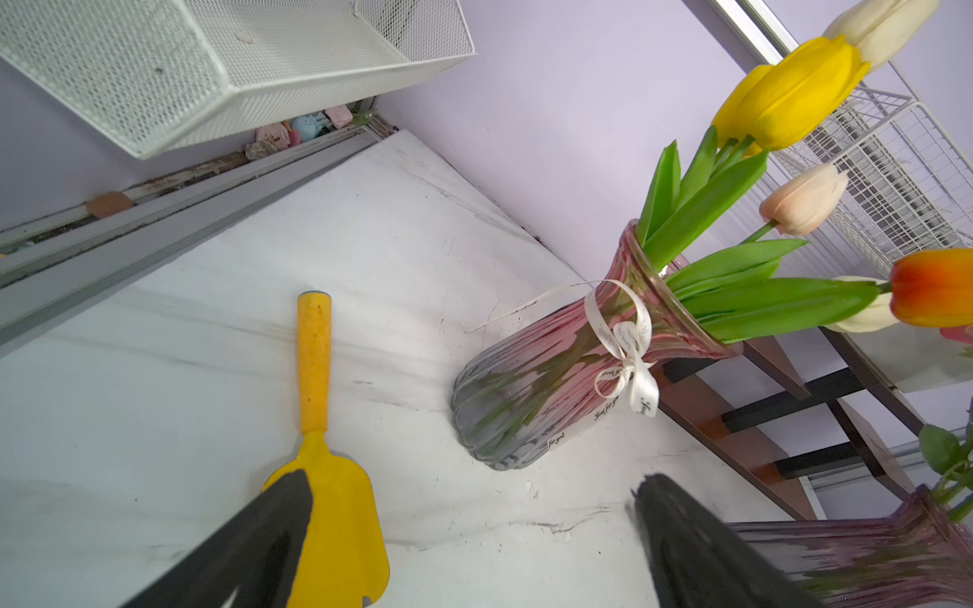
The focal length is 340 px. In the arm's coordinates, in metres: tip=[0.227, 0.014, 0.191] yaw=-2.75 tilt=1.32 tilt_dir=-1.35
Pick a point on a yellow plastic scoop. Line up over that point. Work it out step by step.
Yellow plastic scoop: at (342, 566)
Spot straight below the gripper: (313, 583)
Error right in the picture ≈ 0.014 m
Error up in the picture ≈ 0.008 m
Picture right, in the arm's axes = (cos(yaw), sin(yaw)) = (cos(-2.75), sin(-2.75)) = (-0.924, -0.382)
Picture up, in the arm's axes = (-sin(yaw), cos(yaw)) = (0.382, -0.924)
Move = error right × picture right + error up × picture up = 0.014 × (-0.924, -0.382) + 0.008 × (0.382, -0.924) = (-0.010, -0.013) m
Goal = tip + move = (0.227, 0.014) + (-0.010, -0.013) = (0.217, 0.001) m
Distance to move = √((-0.010)² + (-0.013)²) = 0.016 m
Lined up already (within 0.02 m)? 0.016 < 0.02, so yes
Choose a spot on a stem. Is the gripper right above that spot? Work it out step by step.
Stem: at (768, 226)
Spot straight below the gripper: (313, 583)
Error right in the picture ≈ 0.185 m
Error up in the picture ≈ 0.170 m
Picture right, in the arm's axes = (cos(yaw), sin(yaw)) = (cos(-2.75), sin(-2.75)) = (-0.924, -0.382)
Picture up, in the arm's axes = (-sin(yaw), cos(yaw)) = (0.382, -0.924)
Move = error right × picture right + error up × picture up = 0.185 × (-0.924, -0.382) + 0.170 × (0.382, -0.924) = (-0.106, -0.228) m
Goal = tip + move = (0.227, 0.014) + (-0.106, -0.228) = (0.121, -0.214) m
Distance to move = √((-0.106)² + (-0.228)²) = 0.251 m
Lined up (within 0.02 m)? 0.251 ≥ 0.02, so no
